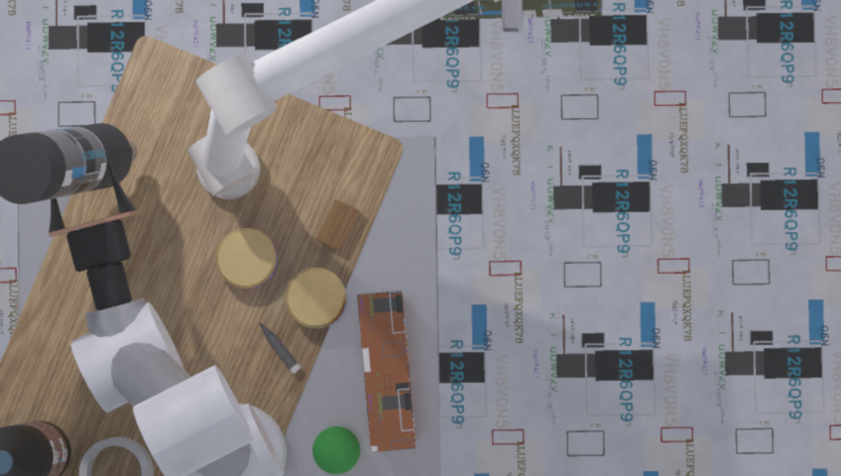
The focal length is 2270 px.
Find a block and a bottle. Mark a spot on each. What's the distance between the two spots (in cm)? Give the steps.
Block: pixel (337, 224), depth ≈ 317.4 cm
Bottle: pixel (62, 162), depth ≈ 285.3 cm
Offset in the image plane ≈ 34.3 cm
Depth offset = 317.4 − 285.3 = 32.1 cm
Straight-line distance = √(offset in the image plane² + depth offset²) = √(34.3² + 32.1²) = 47.0 cm
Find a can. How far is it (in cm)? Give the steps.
Location: (246, 258)
Edges: (215, 258), (277, 258)
Apparent size = 277 − 215 = 62 px
Actual size ≈ 8.6 cm
Depth = focal length × actual size ÷ apparent size = 2270 × 8.6 ÷ 62 = 314.9 cm
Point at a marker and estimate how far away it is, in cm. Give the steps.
Location: (281, 350)
Edges: (259, 323), (297, 370)
Apparent size = √((297 − 259)² + (370 − 323)²) = 60 px
Actual size ≈ 8.5 cm
Depth = focal length × actual size ÷ apparent size = 2270 × 8.5 ÷ 60 = 321.6 cm
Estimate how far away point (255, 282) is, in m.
3.15
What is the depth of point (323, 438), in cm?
312.4
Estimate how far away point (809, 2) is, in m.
3.87
